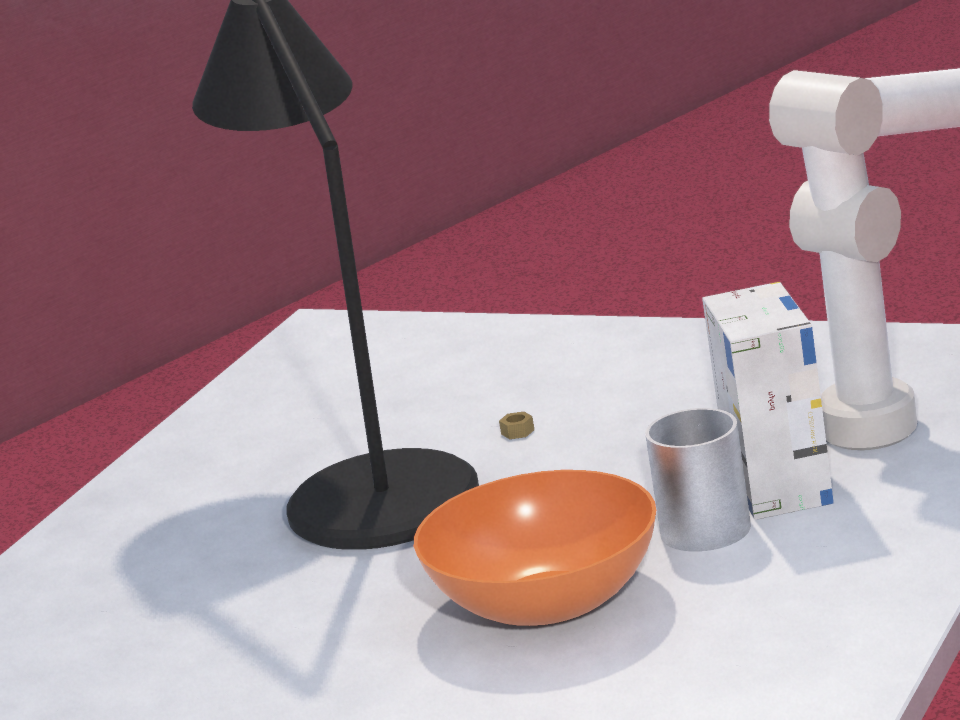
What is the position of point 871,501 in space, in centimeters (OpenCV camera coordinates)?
(30.7, 11.1, 205.9)

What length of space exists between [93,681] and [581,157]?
12.572 ft

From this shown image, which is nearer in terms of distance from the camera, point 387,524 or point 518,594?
point 518,594

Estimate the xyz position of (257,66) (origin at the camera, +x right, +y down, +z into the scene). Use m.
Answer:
(-0.180, -0.238, 2.132)

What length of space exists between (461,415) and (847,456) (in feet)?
1.237

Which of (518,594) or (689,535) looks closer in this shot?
(518,594)

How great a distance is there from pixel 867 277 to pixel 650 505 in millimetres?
284

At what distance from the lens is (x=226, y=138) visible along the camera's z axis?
5030 millimetres

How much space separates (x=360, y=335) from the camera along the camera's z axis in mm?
2098

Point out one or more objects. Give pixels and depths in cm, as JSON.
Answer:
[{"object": "nut", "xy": [516, 425], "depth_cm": 227.4}, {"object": "bowl", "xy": [537, 544], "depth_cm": 204.7}]

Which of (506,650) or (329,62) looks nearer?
(506,650)

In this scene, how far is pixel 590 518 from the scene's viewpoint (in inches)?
80.31

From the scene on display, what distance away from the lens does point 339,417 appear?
2.385 meters

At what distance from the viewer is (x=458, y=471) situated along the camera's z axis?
219.2 centimetres

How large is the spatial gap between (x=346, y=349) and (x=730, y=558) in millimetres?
638

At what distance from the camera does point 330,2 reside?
16.909 feet

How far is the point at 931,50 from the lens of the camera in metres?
6.081

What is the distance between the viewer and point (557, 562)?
2.035m
